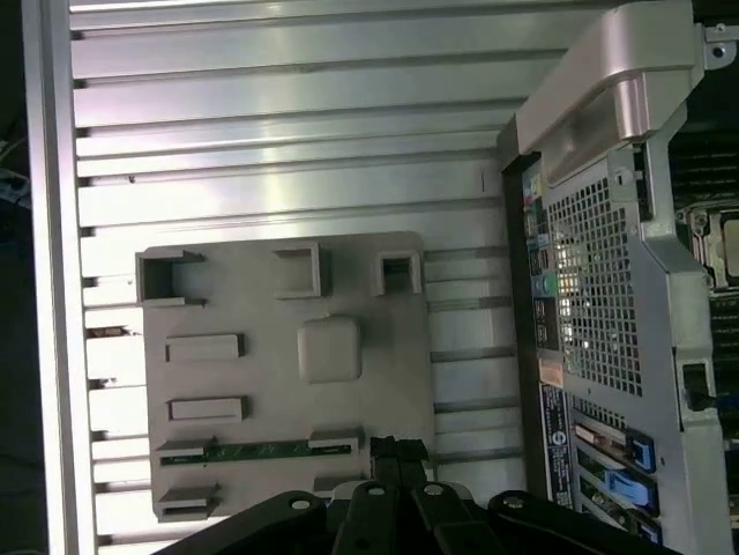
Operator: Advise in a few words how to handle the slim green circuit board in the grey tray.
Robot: Hold it gently by its edges.
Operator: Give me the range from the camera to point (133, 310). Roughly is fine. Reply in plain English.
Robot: By my estimate, point (133, 310) is 14 in from the camera.
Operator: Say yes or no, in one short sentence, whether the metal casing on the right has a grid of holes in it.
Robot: Yes, the metal casing on the right has a grid of holes.
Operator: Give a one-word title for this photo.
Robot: Workbench
